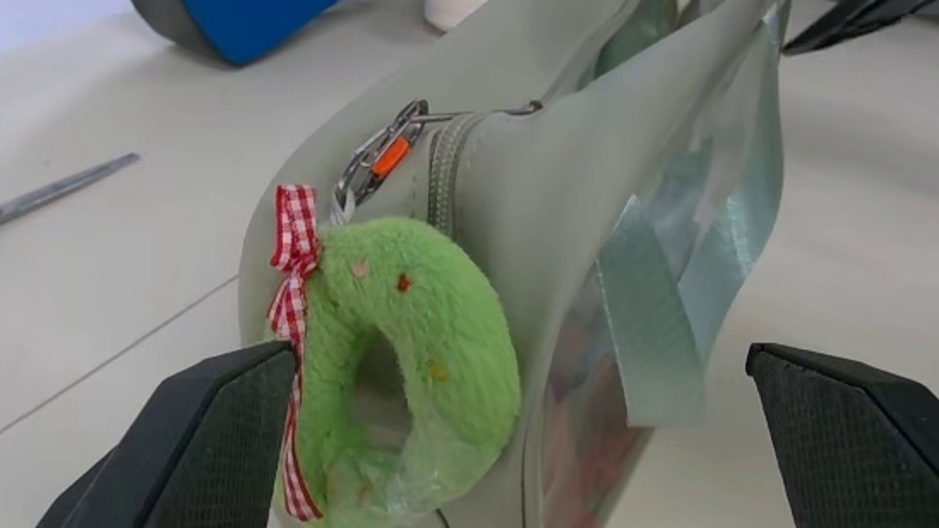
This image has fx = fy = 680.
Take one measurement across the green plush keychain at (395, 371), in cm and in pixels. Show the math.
Physical size ~ 6.0 cm
Endpoints: (384, 217), (406, 520)
Size in the image = sqrt((406 - 384)**2 + (520 - 217)**2) = 304 px
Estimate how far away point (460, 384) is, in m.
0.118
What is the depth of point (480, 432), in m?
0.120
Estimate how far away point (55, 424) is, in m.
0.276
